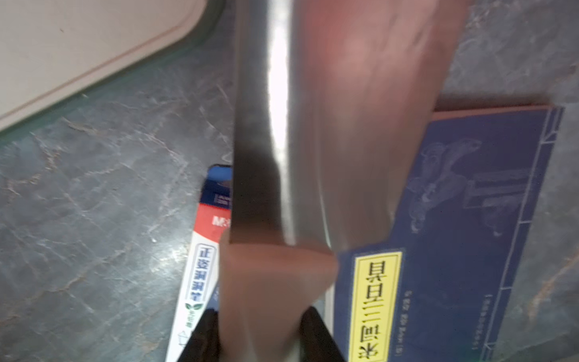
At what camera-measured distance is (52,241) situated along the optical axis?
157 mm

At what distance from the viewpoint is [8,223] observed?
0.149 m

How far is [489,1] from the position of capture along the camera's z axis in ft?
0.492

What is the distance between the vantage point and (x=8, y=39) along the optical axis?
11.2 cm

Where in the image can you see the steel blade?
(333, 82)

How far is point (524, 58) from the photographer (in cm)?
16.3

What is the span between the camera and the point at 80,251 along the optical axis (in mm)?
162

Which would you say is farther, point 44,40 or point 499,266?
point 499,266

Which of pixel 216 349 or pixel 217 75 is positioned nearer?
pixel 216 349

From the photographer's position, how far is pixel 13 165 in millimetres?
138

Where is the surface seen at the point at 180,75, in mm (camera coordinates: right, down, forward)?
(-59, -53, 137)

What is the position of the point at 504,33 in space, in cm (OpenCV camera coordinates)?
(11.4, -7.4, 15.7)

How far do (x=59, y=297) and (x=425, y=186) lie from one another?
9.88 inches

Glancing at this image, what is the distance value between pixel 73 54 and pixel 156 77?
1.56 inches

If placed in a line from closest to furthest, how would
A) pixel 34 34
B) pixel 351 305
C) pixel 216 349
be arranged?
pixel 216 349 < pixel 34 34 < pixel 351 305

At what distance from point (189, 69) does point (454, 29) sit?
0.462 feet

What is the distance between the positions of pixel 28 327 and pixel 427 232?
284 mm

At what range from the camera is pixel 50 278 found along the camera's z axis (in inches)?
6.52
